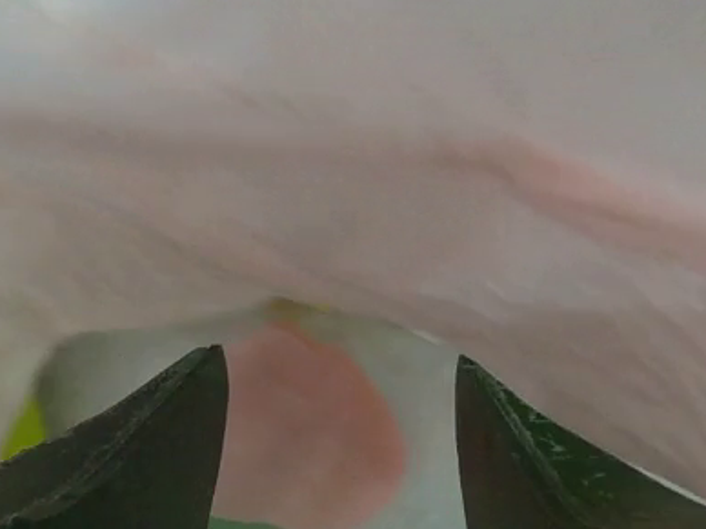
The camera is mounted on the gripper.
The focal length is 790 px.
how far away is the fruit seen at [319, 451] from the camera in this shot around 22 cm
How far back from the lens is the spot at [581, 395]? around 22 cm
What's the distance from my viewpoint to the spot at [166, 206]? around 23 cm
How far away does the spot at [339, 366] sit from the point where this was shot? around 23 cm
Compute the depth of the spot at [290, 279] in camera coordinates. around 23 cm
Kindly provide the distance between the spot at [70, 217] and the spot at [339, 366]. around 9 cm
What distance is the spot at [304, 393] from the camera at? around 22 cm
